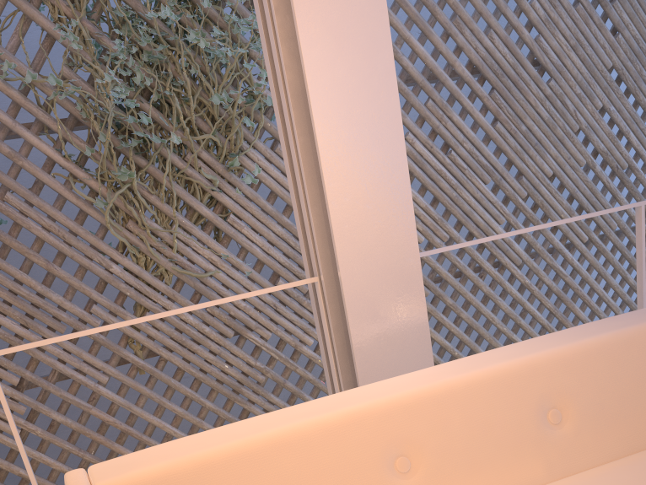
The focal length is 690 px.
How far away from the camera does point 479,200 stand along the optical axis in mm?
3370

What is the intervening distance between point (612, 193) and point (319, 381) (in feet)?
5.90

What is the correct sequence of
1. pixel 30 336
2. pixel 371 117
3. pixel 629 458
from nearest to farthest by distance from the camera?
pixel 629 458, pixel 371 117, pixel 30 336

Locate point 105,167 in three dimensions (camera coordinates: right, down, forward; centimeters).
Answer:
(-73, -23, 261)

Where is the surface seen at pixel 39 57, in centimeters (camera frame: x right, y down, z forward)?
(-91, -54, 264)

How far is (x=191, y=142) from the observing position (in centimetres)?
273

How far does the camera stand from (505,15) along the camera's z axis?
11.5 feet

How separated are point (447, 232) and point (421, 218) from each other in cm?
15

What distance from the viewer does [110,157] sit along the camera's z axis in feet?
8.64

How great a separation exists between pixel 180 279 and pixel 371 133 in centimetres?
165

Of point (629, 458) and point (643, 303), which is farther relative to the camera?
point (643, 303)

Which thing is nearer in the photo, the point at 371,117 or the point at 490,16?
the point at 371,117

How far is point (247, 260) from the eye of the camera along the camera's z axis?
4.26 metres

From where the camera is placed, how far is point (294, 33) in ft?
4.28

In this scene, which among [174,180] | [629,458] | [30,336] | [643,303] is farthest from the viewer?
[174,180]

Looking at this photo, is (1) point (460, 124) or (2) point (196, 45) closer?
(2) point (196, 45)

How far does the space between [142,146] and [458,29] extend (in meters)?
1.42

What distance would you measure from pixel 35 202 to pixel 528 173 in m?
2.11

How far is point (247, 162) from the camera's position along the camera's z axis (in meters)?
2.87

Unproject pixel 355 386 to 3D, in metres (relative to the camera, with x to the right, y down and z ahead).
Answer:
(0.06, 0.25, 1.30)

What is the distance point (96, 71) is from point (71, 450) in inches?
48.5

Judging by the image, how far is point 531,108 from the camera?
3.53 meters

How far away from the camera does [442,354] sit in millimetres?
3290
